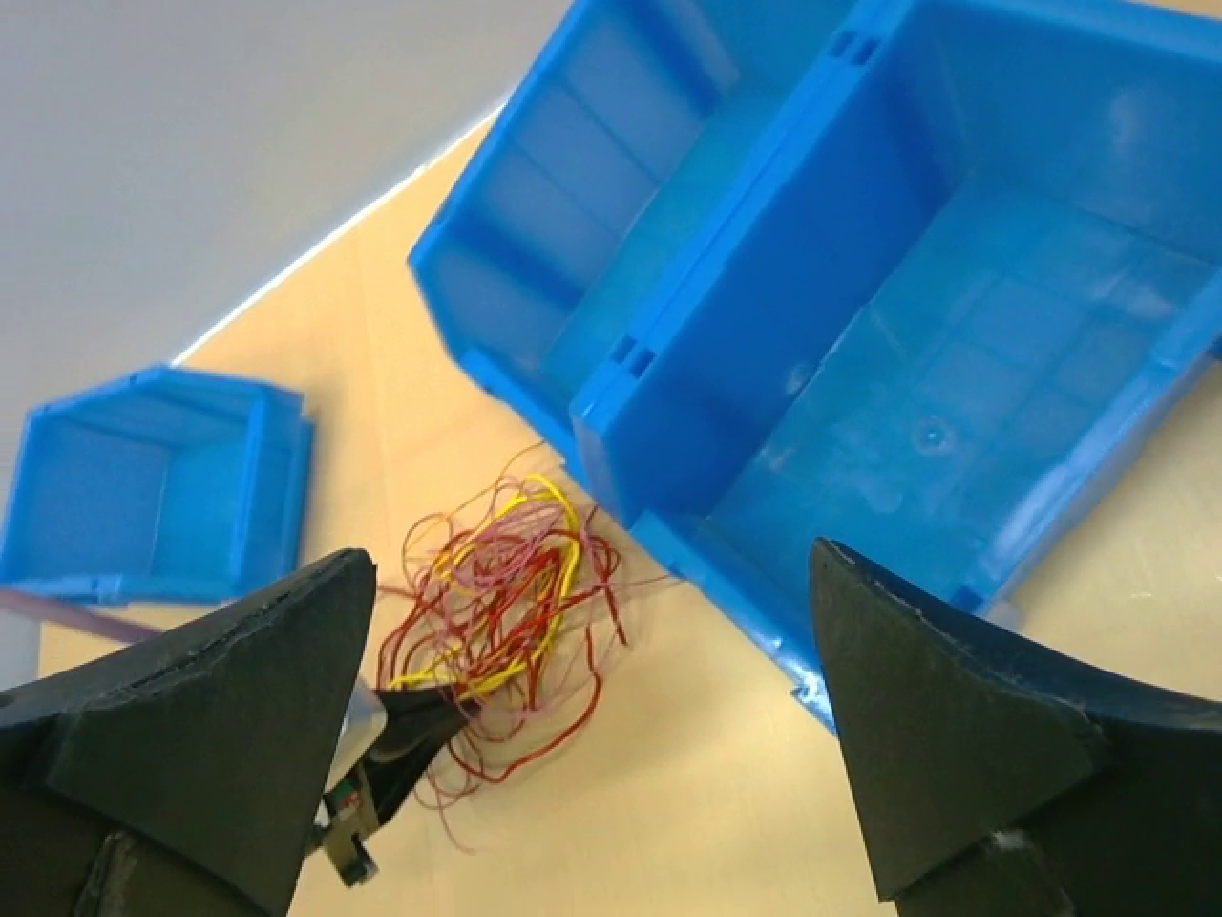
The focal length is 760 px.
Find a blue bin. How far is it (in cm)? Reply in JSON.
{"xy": [159, 482], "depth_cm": 66.1}
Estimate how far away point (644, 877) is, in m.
0.354
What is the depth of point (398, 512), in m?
0.501
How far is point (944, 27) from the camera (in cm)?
26.5
